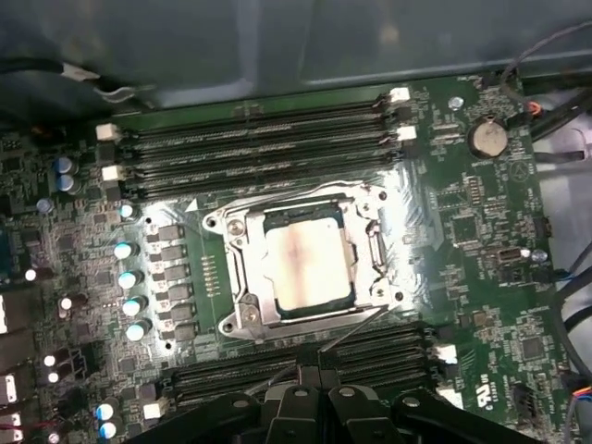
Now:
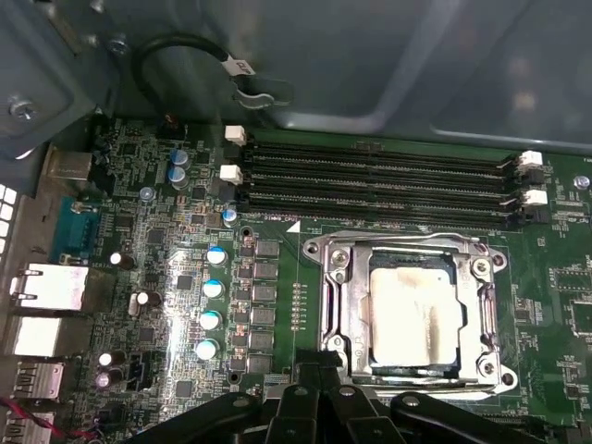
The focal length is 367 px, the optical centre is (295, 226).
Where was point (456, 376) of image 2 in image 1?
[353, 305]
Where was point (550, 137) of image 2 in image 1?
[422, 64]
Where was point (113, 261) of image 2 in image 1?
[29, 278]
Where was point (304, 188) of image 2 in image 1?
[192, 167]
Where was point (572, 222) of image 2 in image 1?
[449, 144]
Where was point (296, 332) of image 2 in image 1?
[213, 298]
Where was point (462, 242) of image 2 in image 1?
[347, 187]
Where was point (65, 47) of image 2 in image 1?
out of view
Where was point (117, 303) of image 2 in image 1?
[48, 310]
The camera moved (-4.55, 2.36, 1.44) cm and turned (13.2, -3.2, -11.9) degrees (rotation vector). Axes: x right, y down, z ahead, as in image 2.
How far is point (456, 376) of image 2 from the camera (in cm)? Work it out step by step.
In image 1: (353, 305)
Lens distortion: small
Corrected for the turn = (353, 305) rotated by (-13.2, 3.2, 11.9) degrees = (351, 415)
Shift in x = 351 - 456 = -105 px
Pixels from centre = 351 - 295 = 56 px
Depth = (focal length * move right - pixels from centre * move ahead) / shift = (367 * (-4.55) - 56 * 1.44) / (-105) = (-1669.85 - 80.64) / (-105) = -1750.49 / (-105) = 16.7 cm
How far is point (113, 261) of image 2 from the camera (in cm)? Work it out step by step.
In image 1: (29, 278)
Lens distortion: small
Corrected for the turn = (29, 278) rotated by (-13.2, 3.2, 11.9) degrees = (35, 308)
Shift in x = 35 - 113 = -78 px
Pixels from centre = 35 - 295 = -260 px
Depth = (focal length * move right - pixels from centre * move ahead) / shift = (367 * (-4.55) - (-260) * 1.44) / (-78) = (-1669.85 - (-374.4)) / (-78) = -1295.45 / (-78) = 16.6 cm
